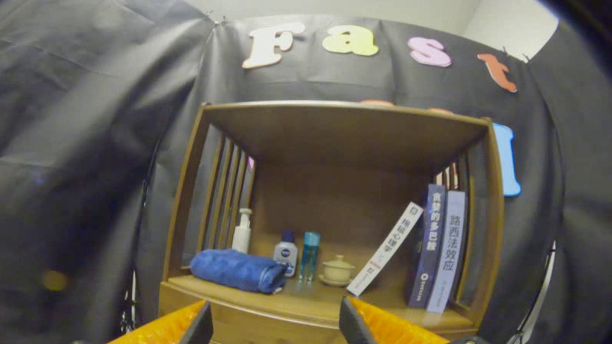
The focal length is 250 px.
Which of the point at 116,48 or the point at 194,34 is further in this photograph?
the point at 194,34

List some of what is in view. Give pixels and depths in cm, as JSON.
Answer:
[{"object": "rolled blue towel", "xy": [238, 270], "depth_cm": 39.7}, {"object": "countertop", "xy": [317, 299], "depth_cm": 40.8}, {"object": "lidded cup", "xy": [337, 270], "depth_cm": 53.8}, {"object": "white pump bottle", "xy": [242, 230], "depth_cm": 61.6}, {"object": "small blue-capped bottle", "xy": [285, 252], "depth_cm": 60.7}, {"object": "wooden cabinet", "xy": [332, 152], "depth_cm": 63.5}]

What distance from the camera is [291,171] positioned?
0.76 meters

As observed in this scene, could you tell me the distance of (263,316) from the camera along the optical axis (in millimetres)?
297

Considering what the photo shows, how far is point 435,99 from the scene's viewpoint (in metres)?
0.84

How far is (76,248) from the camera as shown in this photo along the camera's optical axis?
45.1 centimetres

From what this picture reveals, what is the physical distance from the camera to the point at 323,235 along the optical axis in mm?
676

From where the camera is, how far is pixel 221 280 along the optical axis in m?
0.39

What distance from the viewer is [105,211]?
57.6 centimetres

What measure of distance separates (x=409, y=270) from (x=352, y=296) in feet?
0.58

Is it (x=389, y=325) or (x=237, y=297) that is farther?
(x=237, y=297)

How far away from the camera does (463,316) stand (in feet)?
0.99

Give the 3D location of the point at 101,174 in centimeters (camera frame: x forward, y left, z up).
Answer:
(56.2, 59.4, 1.9)

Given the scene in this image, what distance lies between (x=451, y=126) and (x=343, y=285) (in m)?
0.46

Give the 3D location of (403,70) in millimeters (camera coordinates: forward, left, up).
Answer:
(918, -411, 500)

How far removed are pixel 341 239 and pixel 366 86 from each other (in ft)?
2.12

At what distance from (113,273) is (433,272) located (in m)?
0.87

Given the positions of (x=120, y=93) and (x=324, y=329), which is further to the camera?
(x=120, y=93)
